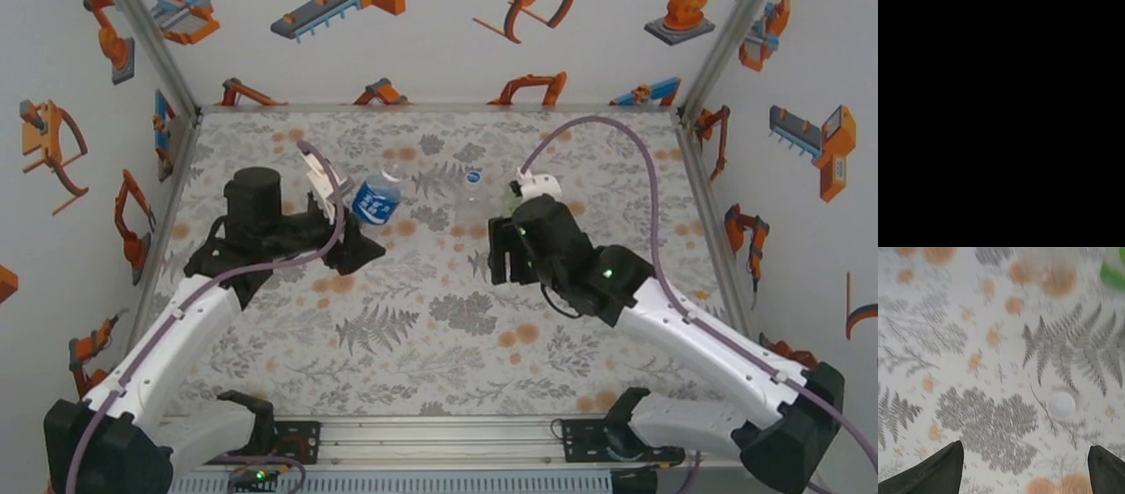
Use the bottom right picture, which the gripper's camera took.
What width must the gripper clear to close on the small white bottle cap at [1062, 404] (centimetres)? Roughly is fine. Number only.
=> 3
